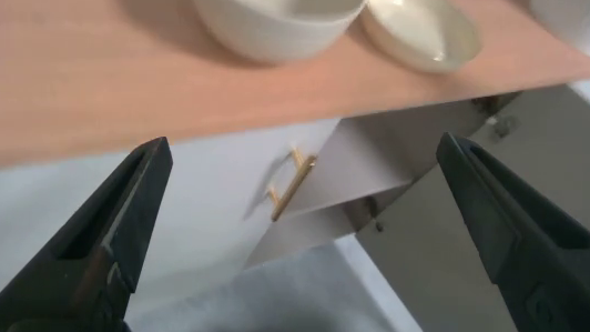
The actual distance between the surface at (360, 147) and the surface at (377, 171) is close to 67 millimetres.
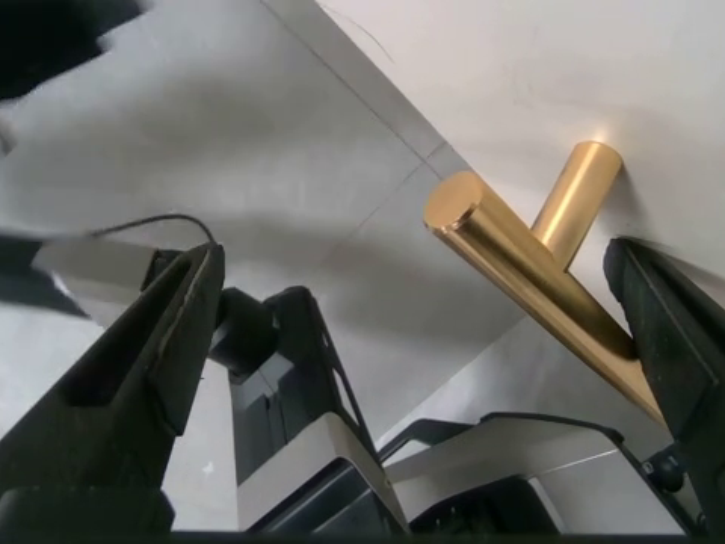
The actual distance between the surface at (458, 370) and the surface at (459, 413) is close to 80 millimetres.
